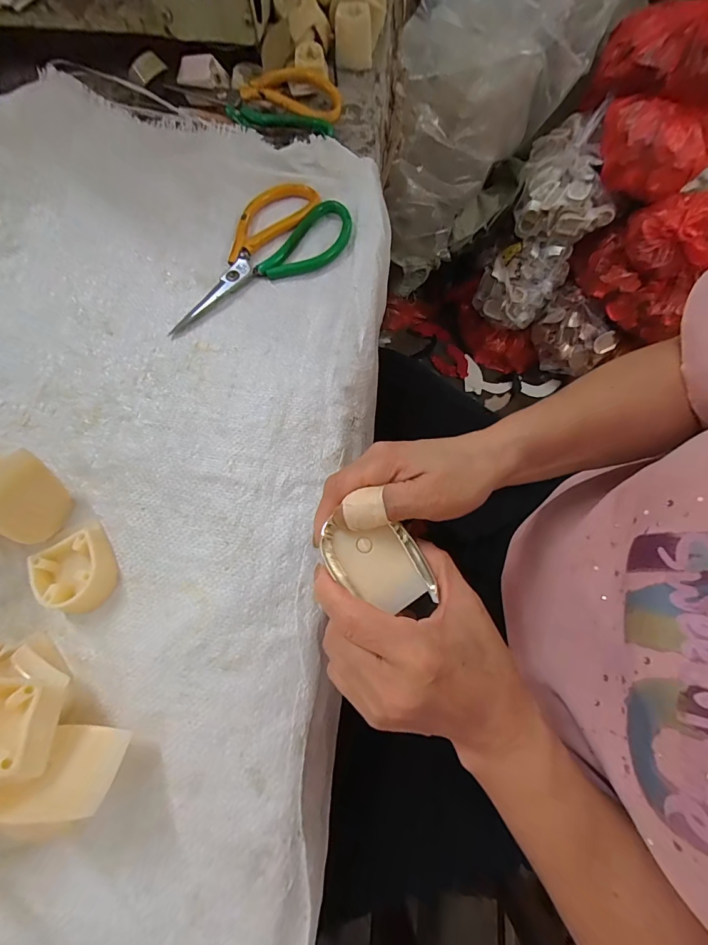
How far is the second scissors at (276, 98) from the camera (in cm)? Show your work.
Edges: (226, 105), (339, 118)
Actual span across the line of sight ≈ 11.7 cm
Apparent span = sqrt((339 - 226)^2 + (118 - 105)^2) = 114 px
Focal length ≈ 390 px
Distance from the camera = focal length * actual span / apparent span = 390 * 11.7 / 114 = 40.0 cm
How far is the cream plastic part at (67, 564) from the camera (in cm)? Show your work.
Edges: (34, 597), (114, 553)
Actual span across the line of sight ≈ 6.4 cm
Apparent span = sqrt((114 - 34)^2 + (597 - 553)^2) = 91 px
Distance from the camera = focal length * actual span / apparent span = 390 * 6.4 / 91 = 27.4 cm
